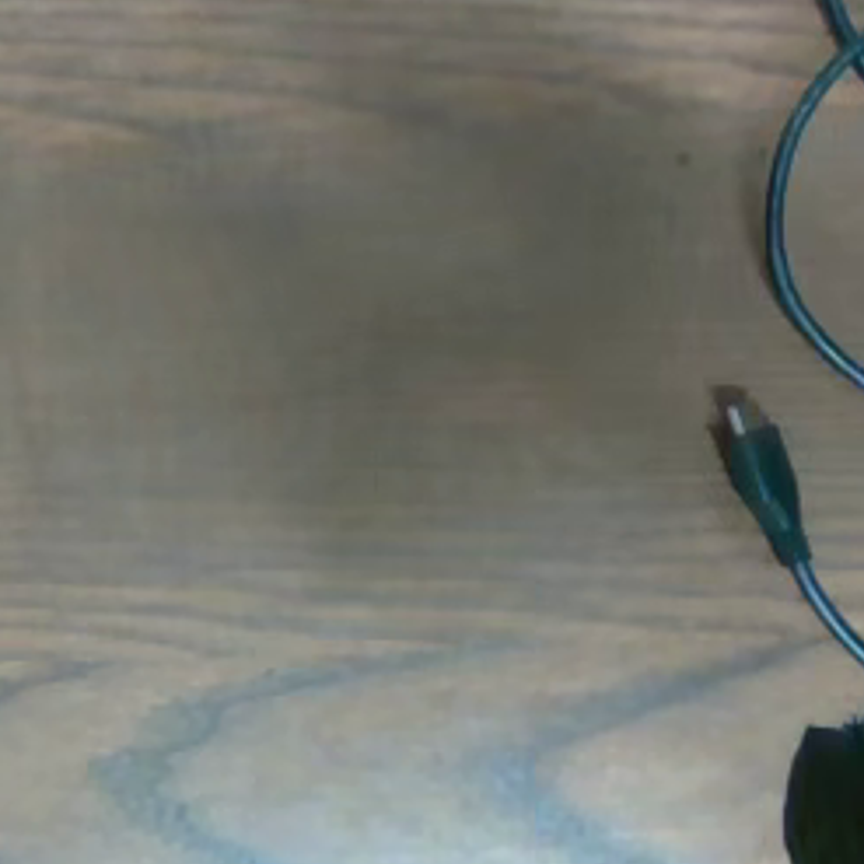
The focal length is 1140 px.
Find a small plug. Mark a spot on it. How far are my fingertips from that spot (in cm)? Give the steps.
Where the fingertips would meet: pixel (308, 777), depth ≈ 9.5 cm
Small plug: pixel (757, 463), depth ≈ 35.0 cm
Ahead = object depth − fingertip depth = 35.0 − 9.5 = 25.5 cm
Right of the fingertips ≈ 13.6 cm
Down from the fingertips ≈ -0.7 cm
Straight-line distance = √(ahead² + right² + down²) = √(25.5² + 13.6² + (-0.7)²) = 28.9 cm
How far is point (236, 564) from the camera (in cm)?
35.8
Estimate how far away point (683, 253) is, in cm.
38.0
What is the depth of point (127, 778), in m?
0.341
